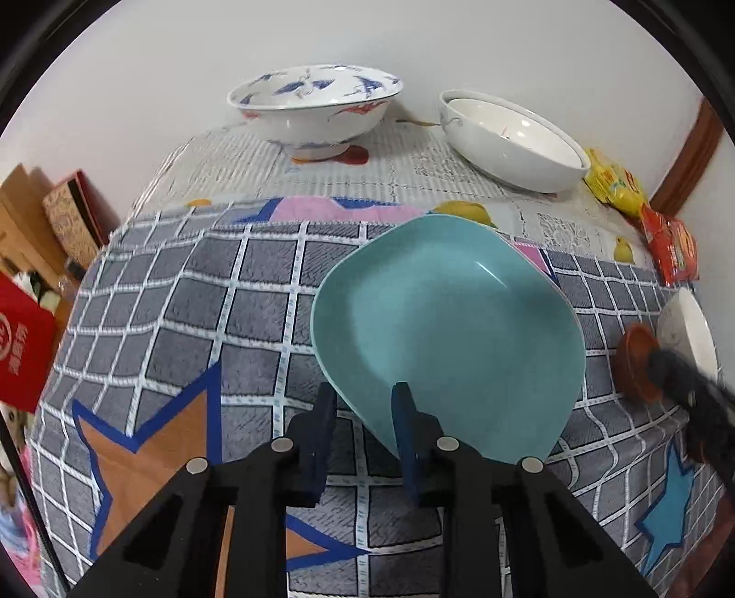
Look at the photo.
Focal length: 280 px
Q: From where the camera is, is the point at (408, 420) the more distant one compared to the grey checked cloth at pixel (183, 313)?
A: no
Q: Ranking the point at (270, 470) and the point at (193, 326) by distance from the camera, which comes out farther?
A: point at (193, 326)
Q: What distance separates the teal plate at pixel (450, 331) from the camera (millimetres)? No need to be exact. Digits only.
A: 150
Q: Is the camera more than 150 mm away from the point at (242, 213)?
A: yes
